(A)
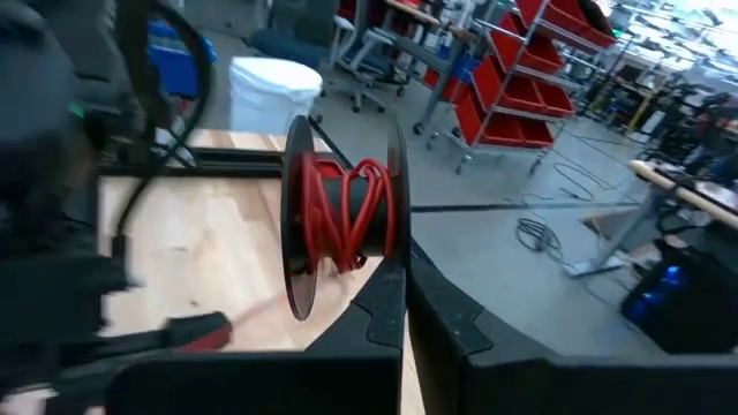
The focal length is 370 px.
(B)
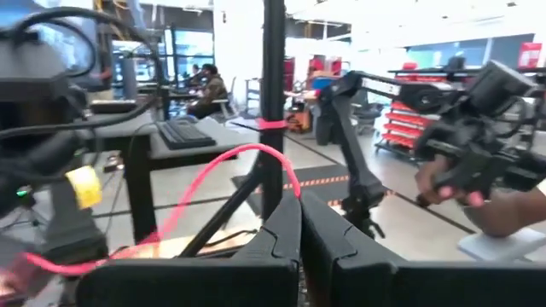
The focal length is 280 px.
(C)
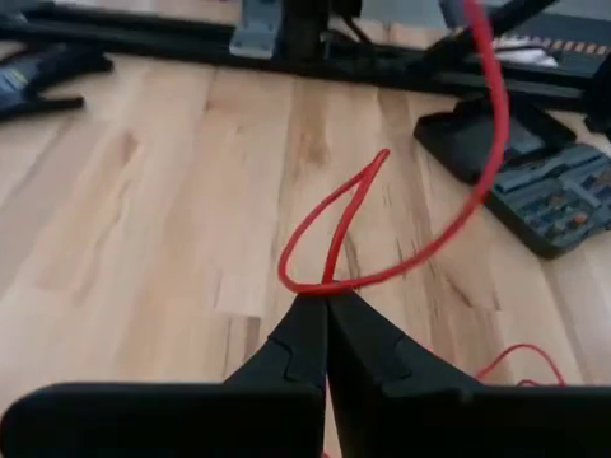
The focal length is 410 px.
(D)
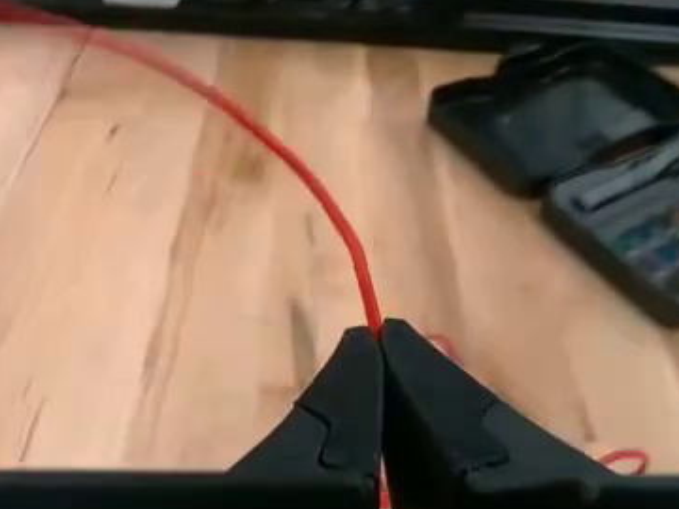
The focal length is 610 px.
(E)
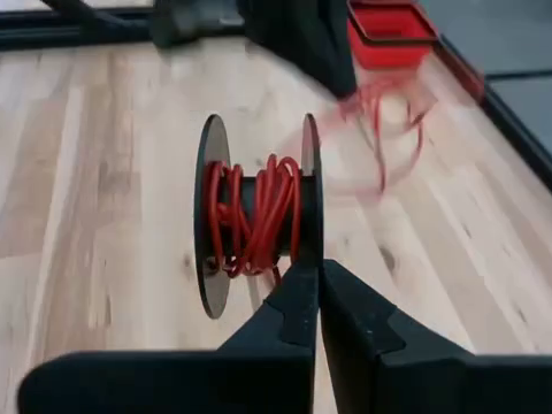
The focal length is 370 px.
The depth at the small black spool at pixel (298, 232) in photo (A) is 0.4 feet.
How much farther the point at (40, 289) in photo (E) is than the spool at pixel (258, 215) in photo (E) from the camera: 0.7 feet.
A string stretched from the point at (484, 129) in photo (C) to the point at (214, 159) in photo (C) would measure 0.9 feet.
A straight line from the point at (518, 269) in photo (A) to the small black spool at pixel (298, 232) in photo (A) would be 7.6 feet long.
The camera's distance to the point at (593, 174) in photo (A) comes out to 14.6 feet.
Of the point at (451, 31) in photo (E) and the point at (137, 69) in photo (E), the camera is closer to the point at (137, 69) in photo (E).
